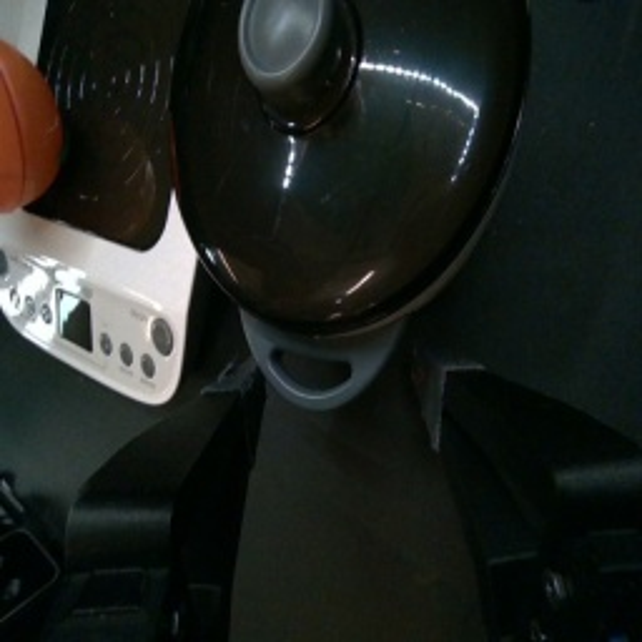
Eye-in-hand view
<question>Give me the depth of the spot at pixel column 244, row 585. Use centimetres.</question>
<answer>19</answer>
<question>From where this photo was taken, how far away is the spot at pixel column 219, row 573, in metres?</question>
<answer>0.10</answer>
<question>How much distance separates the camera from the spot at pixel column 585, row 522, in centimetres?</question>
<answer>7</answer>
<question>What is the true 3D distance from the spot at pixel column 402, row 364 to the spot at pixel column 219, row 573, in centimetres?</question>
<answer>9</answer>
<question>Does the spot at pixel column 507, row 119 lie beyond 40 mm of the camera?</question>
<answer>yep</answer>
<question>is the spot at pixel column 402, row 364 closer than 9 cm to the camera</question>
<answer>nope</answer>
